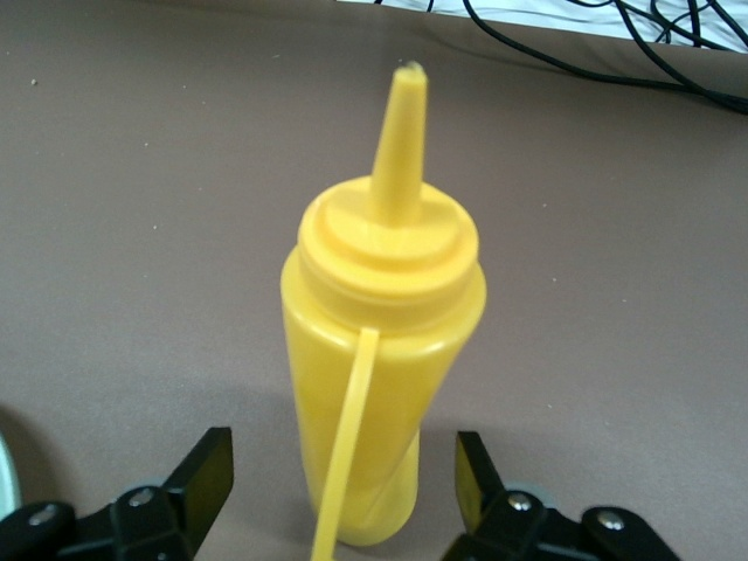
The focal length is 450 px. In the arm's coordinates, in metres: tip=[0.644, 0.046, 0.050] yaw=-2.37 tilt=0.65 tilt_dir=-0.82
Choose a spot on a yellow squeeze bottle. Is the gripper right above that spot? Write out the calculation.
Yellow squeeze bottle: pixel (382, 283)
Going straight down, the gripper lands at: (347, 446)
Error right in the picture ≈ 0.010 m
Error up in the picture ≈ 0.016 m
Picture right, in the arm's axes = (cos(yaw), sin(yaw)) = (cos(-2.37), sin(-2.37)) = (-0.717, -0.697)
Picture up, in the arm's axes = (-sin(yaw), cos(yaw)) = (0.697, -0.717)
Move = error right × picture right + error up × picture up = 0.010 × (-0.717, -0.697) + 0.016 × (0.697, -0.717) = (0.004, -0.018) m
New position = tip + move = (0.644, 0.046) + (0.004, -0.018) = (0.648, 0.028) m
Distance to move = √(0.004² + (-0.018)²) = 0.018 m
Lined up (within 0.02 m)? 0.018 < 0.02, so yes
